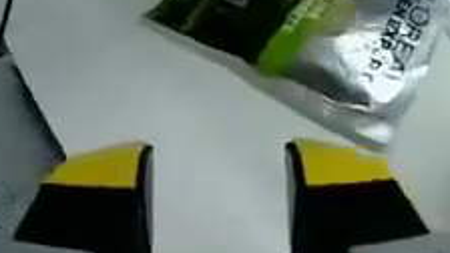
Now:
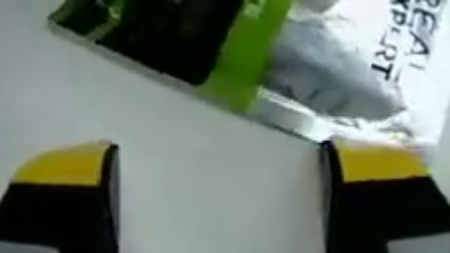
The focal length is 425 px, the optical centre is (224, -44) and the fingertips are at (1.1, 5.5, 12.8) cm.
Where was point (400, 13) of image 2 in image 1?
[387, 41]
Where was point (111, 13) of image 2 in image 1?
[189, 18]
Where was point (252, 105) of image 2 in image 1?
[282, 89]
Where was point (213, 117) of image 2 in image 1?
[255, 95]
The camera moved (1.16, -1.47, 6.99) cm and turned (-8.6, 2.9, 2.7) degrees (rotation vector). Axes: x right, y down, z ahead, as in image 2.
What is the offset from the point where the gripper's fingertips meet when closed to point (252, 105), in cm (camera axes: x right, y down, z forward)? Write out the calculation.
In image 1: (282, 89)
Lens distortion: small
Corrected for the turn = (282, 89) rotated by (8.6, -2.9, -2.7) degrees = (263, 19)
Disparity in y = 19 - 105 = -86 px
Pixels from centre = 19 - (-44) = 63 px
Depth = (focal length × move down - pixels from centre × move ahead) / disparity = (425 × (-1.47) - 63 × 6.99) / (-86) = (-624.75 - 440.37) / (-86) = -1065.12 / (-86) = 12.4 cm
Right of the camera ≈ 0.8 cm
Down from the camera ≈ 4.5 cm
From the fingertips = (right, down, depth) - fingertips = (0.8, 4.5, 12.4) - (1.1, 5.5, 12.8) = (-0.3, -1.0, -0.4) cm
Is that point where the fingertips would close? maybe
